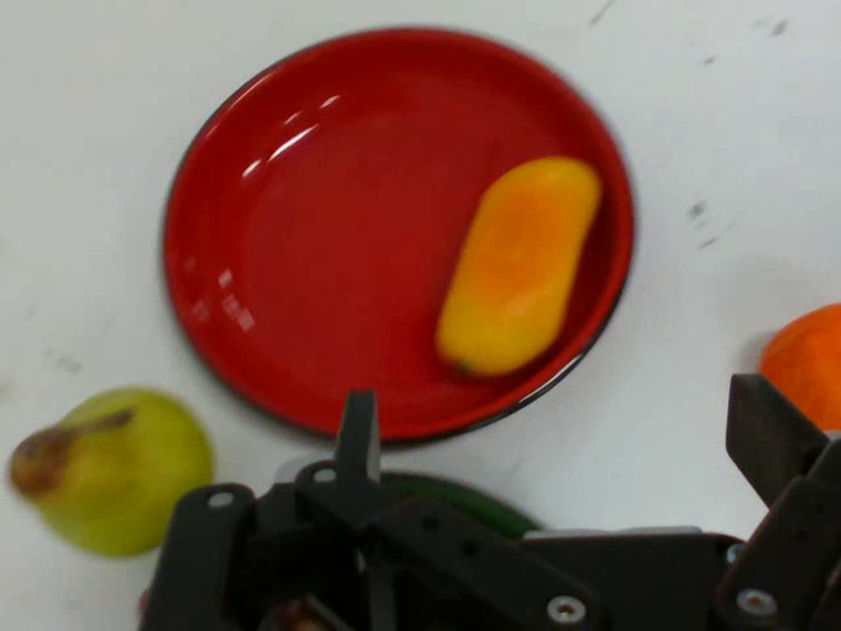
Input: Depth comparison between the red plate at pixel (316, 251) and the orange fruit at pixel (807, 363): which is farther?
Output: The red plate
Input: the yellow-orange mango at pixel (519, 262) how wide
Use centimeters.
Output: Approx. 5.4 cm
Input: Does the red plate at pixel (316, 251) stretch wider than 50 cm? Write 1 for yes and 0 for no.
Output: 0
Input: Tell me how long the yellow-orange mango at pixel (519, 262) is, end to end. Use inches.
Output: Approx. 4.6 in
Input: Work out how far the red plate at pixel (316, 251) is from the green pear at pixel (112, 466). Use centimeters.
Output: Approx. 15.4 cm
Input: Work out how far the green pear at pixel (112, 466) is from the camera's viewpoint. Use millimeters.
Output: Approx. 346 mm
